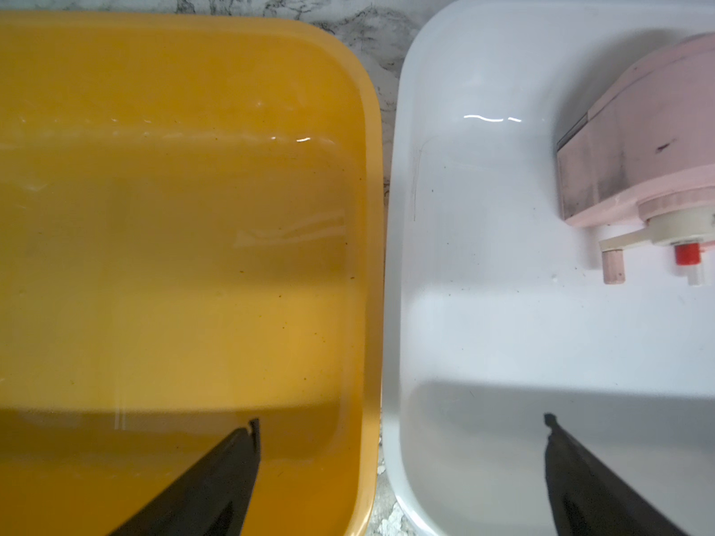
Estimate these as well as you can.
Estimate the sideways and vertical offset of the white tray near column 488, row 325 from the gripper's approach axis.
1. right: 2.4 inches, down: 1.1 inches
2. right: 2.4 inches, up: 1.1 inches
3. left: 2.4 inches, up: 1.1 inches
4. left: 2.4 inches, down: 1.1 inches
1
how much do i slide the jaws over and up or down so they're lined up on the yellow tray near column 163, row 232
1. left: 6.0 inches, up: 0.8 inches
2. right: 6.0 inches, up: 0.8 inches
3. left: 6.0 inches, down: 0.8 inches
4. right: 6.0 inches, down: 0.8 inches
1
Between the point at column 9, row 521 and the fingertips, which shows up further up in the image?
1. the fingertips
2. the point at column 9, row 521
1
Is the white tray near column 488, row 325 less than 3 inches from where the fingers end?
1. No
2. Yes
1
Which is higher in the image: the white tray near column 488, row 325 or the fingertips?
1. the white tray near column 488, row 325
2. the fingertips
1
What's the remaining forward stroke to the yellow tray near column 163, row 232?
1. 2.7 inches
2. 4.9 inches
2
